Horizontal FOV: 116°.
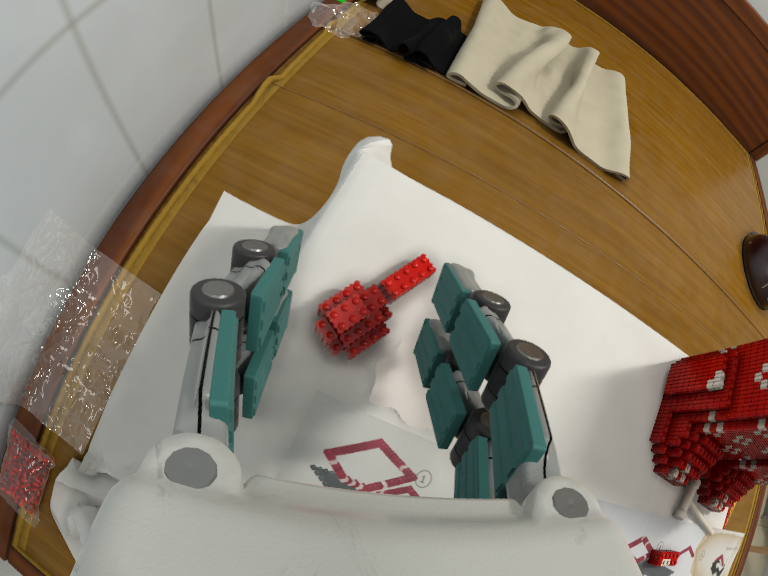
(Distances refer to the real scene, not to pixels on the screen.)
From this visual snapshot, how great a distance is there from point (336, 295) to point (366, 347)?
1.13 inches

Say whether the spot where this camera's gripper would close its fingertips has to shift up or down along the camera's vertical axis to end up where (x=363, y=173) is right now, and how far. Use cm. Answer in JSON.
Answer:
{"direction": "up", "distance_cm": 8.0}

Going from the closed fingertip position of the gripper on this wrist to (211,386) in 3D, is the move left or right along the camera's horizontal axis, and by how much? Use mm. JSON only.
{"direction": "left", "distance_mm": 22}

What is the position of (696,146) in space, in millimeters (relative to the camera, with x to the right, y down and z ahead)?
(988, -447, 855)

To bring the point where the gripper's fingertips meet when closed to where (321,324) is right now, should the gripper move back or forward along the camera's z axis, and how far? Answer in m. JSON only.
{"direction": "forward", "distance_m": 0.024}

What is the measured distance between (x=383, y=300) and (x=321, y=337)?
0.03 metres

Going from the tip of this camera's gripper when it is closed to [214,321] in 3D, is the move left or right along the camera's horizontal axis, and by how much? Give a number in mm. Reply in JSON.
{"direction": "left", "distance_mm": 30}

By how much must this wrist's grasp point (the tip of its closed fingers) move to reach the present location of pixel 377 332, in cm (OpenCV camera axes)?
(0.5, 1.0, 3.6)

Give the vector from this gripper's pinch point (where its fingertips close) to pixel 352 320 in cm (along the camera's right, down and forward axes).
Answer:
(-0.6, 0.3, 2.2)

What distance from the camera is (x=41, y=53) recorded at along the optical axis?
196 millimetres

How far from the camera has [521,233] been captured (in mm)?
577

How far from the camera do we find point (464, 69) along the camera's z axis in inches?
24.74

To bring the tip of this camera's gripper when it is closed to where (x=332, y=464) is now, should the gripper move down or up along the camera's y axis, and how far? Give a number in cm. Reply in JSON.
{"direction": "down", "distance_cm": 7.5}

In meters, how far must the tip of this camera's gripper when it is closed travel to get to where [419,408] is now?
0.07

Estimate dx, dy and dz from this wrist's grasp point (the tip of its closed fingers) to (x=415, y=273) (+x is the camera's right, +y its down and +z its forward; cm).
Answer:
(2.5, -1.9, 4.9)

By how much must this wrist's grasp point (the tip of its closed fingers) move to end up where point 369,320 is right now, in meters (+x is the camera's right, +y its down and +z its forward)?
(0.002, 0.004, 0.031)

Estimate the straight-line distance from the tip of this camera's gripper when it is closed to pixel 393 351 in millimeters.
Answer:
53

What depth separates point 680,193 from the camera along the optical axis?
29.22 inches

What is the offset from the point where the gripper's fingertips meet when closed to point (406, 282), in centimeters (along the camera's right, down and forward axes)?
(2.0, -1.4, 4.6)

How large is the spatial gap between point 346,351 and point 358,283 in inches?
1.30
